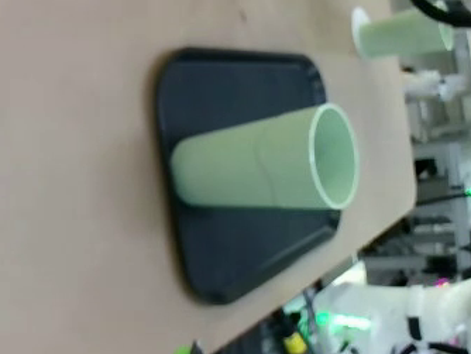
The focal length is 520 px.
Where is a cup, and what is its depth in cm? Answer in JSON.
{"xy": [295, 160], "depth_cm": 38.9}
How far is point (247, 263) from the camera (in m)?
0.566
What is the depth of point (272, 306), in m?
0.600
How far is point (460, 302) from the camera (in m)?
0.900
